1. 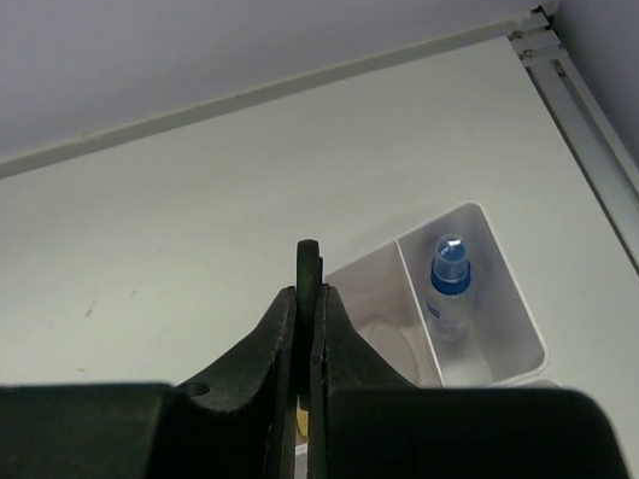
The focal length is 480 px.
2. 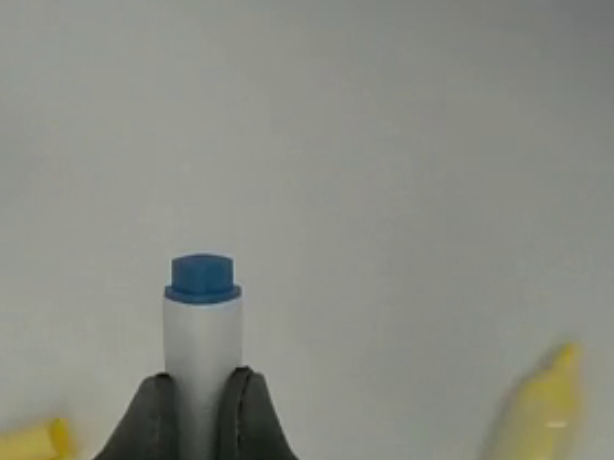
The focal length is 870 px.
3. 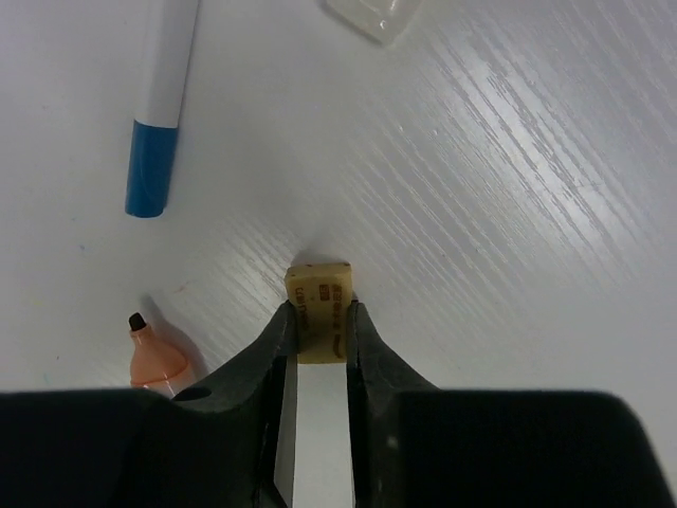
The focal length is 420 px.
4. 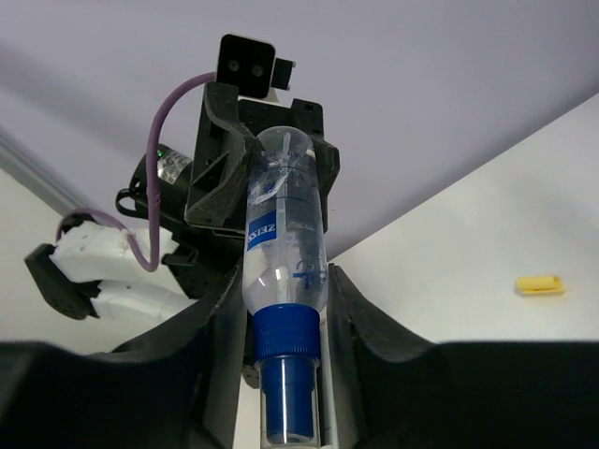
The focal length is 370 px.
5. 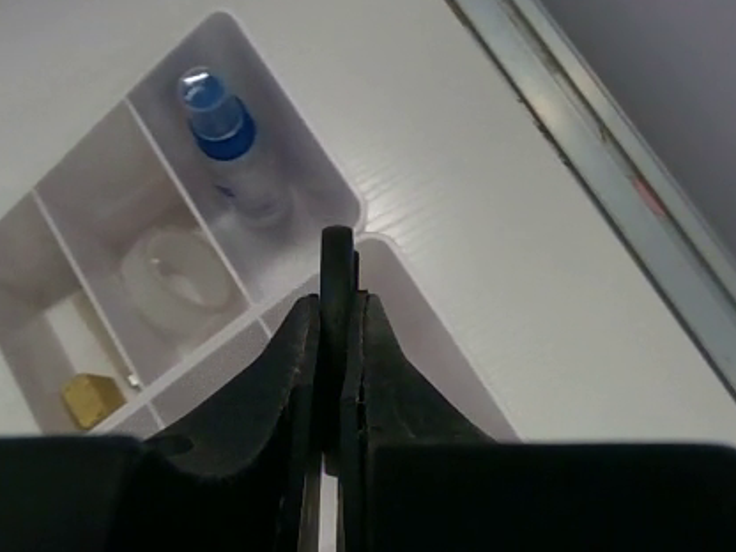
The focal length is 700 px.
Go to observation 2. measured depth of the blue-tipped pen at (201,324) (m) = 0.14
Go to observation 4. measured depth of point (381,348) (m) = 0.07
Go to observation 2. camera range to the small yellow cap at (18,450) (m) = 0.32
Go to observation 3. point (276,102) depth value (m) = 0.13
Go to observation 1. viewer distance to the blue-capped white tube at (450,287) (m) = 0.27
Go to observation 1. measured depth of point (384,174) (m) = 0.44
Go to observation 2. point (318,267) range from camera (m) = 0.35
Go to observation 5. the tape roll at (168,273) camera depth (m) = 0.32
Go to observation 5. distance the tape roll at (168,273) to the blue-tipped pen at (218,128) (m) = 0.09
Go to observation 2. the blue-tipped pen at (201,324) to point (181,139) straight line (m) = 0.26
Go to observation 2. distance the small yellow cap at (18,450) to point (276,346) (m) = 0.11
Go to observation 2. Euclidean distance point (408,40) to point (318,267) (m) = 0.11
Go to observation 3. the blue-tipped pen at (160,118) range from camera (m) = 0.12
